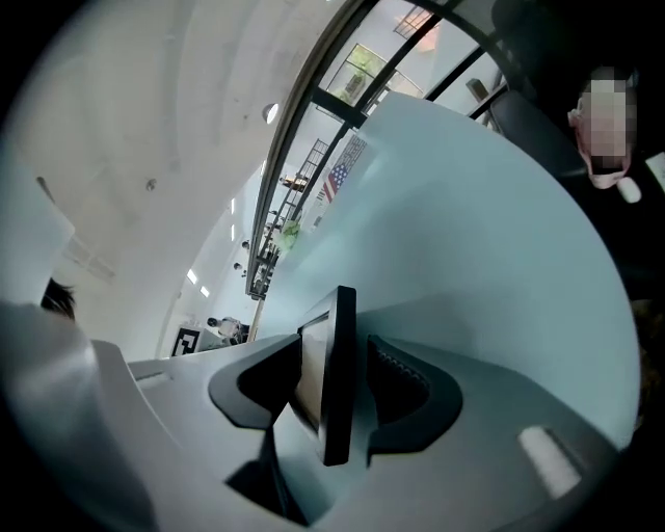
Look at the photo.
[request] Which object lies further away from the lens, the point at (413, 197) or the point at (348, 138)?
A: the point at (413, 197)
B: the point at (348, 138)
[reply] B
[request] I need the depth offset of the point at (224, 190) relative to the point at (362, 214), please.
A: 1.346 meters
B: 2.898 meters
C: 0.625 meters
[reply] B
[request] Need depth of the point at (358, 182) from the camera.
A: 1.106 meters
B: 0.241 meters
C: 0.113 meters
D: 0.517 meters
[reply] B
[request] Report the depth value at the point at (352, 247).
A: 0.185 meters
B: 0.365 meters
[reply] A
